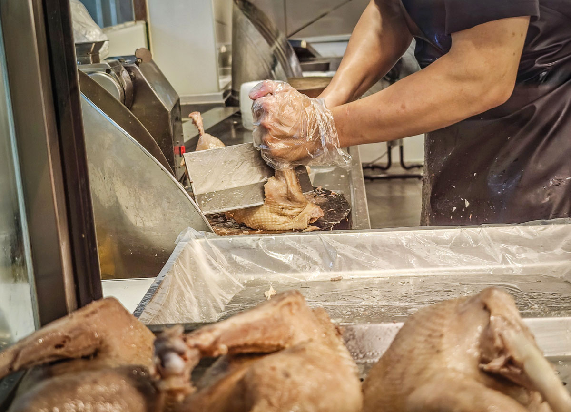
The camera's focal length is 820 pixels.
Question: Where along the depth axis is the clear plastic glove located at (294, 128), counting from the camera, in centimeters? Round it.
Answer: 102 cm

